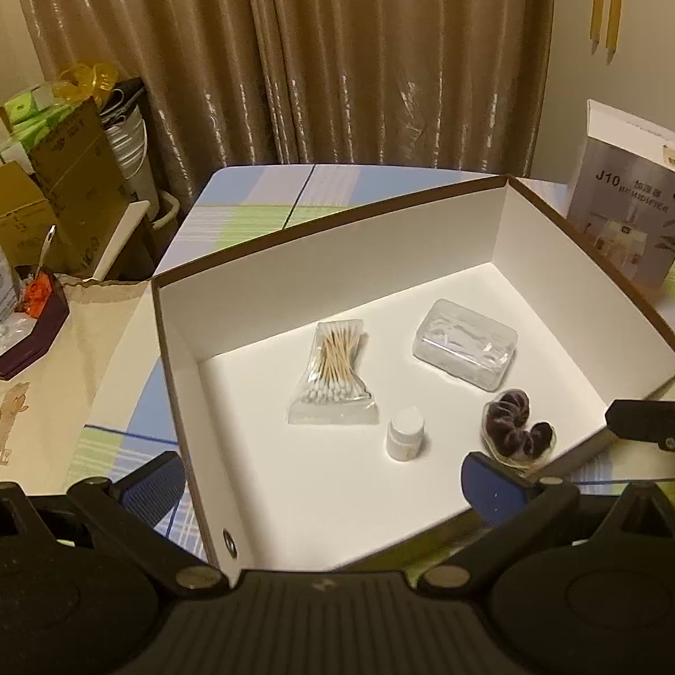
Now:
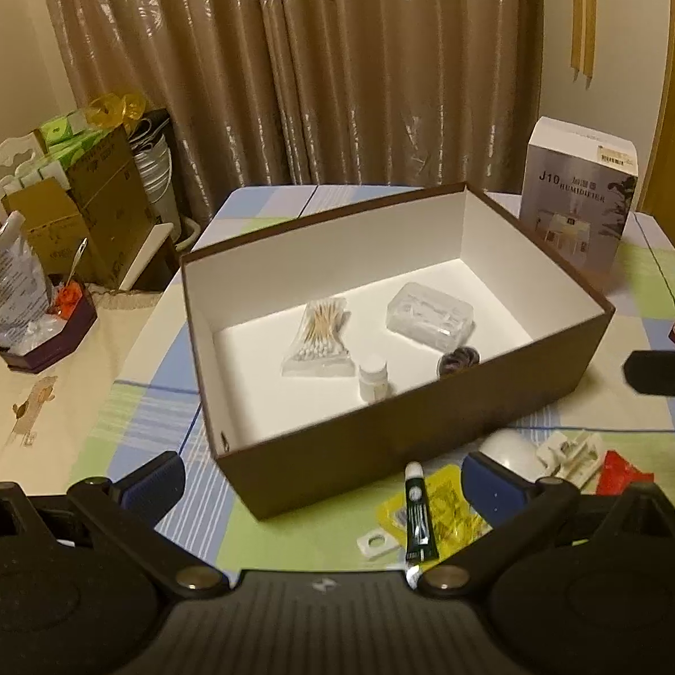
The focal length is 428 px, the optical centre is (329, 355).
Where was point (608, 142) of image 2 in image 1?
[670, 139]
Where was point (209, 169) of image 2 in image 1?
[187, 141]
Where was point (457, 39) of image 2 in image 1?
[460, 2]
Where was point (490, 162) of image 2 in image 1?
[492, 133]
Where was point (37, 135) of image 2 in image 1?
[1, 113]
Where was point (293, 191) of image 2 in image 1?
[286, 172]
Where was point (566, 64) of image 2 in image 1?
[582, 35]
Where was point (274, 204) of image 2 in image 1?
[264, 188]
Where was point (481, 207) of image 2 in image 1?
[527, 208]
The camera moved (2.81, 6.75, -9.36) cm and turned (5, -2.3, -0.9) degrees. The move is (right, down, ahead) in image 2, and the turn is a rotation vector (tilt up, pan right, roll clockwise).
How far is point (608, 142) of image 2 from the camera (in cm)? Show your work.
In image 1: (670, 139)
Lens distortion: too large to triangulate
Depth by eye ≈ 39.3 cm
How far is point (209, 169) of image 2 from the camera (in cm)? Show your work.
In image 1: (187, 141)
Lens distortion: too large to triangulate
Depth by eye ≈ 140.6 cm
